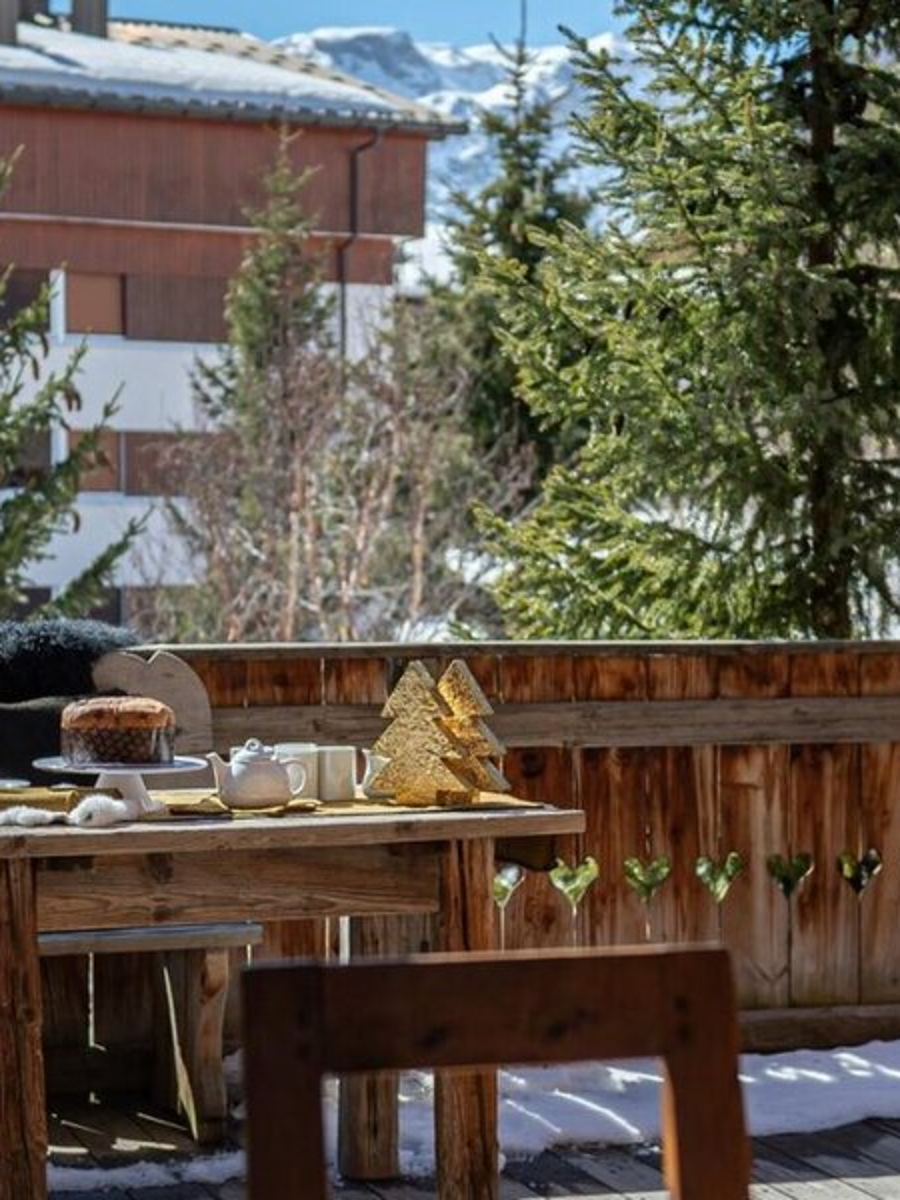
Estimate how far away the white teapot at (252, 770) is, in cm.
415.6
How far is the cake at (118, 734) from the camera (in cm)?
430.9
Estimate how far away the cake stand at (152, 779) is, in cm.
415.6
